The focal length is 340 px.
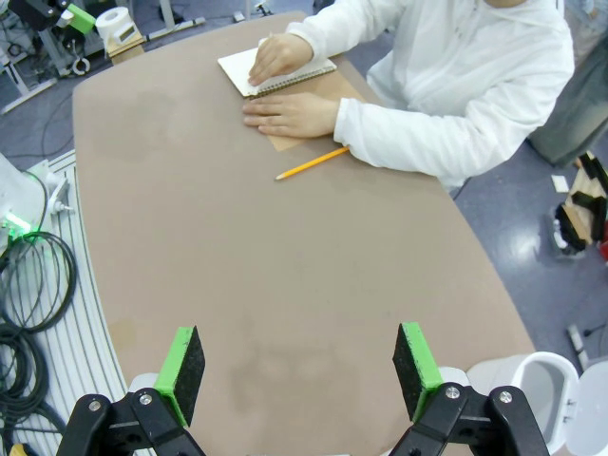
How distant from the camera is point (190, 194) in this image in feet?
1.754

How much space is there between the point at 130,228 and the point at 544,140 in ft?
7.013

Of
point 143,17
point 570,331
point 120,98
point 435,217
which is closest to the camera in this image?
point 435,217

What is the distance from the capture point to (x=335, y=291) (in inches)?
19.27

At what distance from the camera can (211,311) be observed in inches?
18.41

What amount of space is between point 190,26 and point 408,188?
6.987ft

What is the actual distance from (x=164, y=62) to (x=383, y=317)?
26.86 inches

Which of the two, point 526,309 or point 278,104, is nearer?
point 278,104

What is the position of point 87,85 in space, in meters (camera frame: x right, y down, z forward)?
(-0.495, -0.348, 0.625)

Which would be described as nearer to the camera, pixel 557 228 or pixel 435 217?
pixel 435 217

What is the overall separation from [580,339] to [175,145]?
1981mm

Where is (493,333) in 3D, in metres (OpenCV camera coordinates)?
(0.297, 0.150, 0.475)

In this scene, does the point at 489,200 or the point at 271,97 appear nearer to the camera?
the point at 271,97

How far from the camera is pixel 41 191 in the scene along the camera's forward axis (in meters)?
0.634

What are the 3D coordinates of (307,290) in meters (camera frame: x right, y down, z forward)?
(0.003, 0.073, 0.488)

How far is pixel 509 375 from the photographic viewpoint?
0.336 m

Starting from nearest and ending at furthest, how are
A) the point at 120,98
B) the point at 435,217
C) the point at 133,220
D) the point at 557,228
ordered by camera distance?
the point at 133,220, the point at 435,217, the point at 120,98, the point at 557,228

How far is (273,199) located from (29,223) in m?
0.567

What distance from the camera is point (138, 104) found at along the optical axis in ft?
1.983

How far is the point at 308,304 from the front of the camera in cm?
48.0

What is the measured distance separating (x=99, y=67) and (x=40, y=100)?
0.473 m

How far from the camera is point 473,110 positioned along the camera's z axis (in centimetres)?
49.9

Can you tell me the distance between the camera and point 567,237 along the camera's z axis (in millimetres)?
1442
